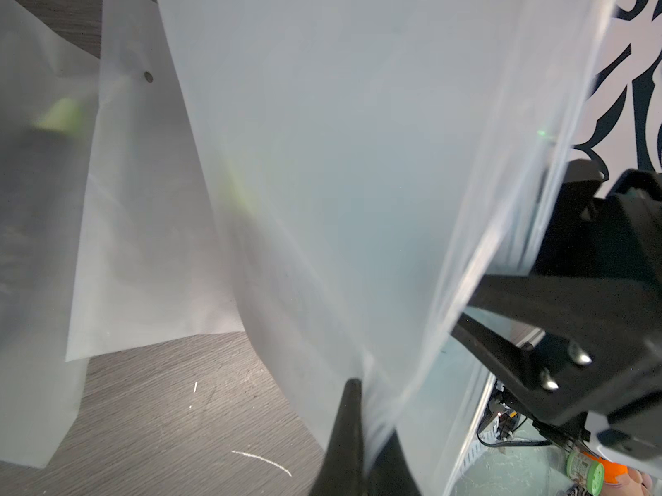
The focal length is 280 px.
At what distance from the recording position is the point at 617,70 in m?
0.442

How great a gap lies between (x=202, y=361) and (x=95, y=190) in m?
0.159

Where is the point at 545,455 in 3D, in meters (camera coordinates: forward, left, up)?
(0.580, -0.475, -0.428)

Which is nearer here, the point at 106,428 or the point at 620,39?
the point at 106,428

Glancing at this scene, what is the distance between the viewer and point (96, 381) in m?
0.242

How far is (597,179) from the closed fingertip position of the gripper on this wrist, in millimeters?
130

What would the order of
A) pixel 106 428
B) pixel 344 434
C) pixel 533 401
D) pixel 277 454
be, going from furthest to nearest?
1. pixel 277 454
2. pixel 106 428
3. pixel 533 401
4. pixel 344 434

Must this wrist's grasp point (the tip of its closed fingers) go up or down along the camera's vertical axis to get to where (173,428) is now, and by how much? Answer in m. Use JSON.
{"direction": "down", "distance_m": 0.102}

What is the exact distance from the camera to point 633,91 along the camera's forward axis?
431 mm

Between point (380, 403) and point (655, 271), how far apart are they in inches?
3.57

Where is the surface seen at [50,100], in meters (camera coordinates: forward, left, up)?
(0.219, 0.201, 0.100)

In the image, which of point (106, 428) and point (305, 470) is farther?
point (305, 470)

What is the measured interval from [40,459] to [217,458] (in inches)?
4.92

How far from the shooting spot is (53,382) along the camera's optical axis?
230 millimetres

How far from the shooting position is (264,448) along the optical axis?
307 mm

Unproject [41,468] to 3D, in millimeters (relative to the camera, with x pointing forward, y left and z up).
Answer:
(231, 209, -150)

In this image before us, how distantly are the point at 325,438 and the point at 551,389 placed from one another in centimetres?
10.6

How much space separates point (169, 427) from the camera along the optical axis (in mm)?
267

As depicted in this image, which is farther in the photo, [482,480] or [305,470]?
[482,480]

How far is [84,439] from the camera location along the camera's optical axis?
24.1cm

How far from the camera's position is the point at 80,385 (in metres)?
0.237

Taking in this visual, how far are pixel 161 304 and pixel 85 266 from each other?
0.191 ft

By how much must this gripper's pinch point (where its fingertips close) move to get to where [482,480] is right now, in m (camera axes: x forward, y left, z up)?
(0.383, -0.259, -0.338)

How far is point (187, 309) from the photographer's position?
0.267 m

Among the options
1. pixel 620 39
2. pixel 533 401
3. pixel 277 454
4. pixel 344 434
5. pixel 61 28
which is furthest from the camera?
pixel 620 39

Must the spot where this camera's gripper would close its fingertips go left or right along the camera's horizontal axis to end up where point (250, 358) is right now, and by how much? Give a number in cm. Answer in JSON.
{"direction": "left", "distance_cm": 8.9}

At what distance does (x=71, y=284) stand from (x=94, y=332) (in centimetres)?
3.8
